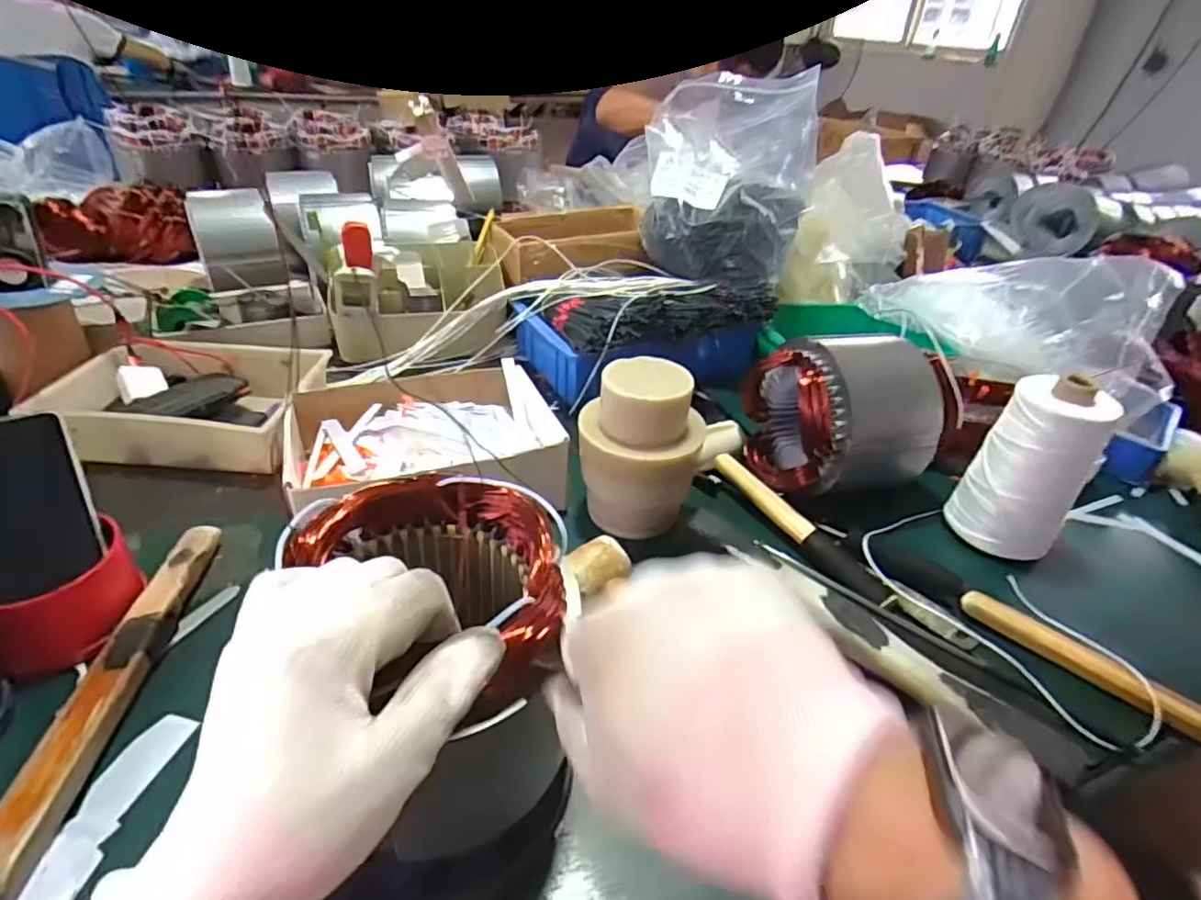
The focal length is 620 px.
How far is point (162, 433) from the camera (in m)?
0.65
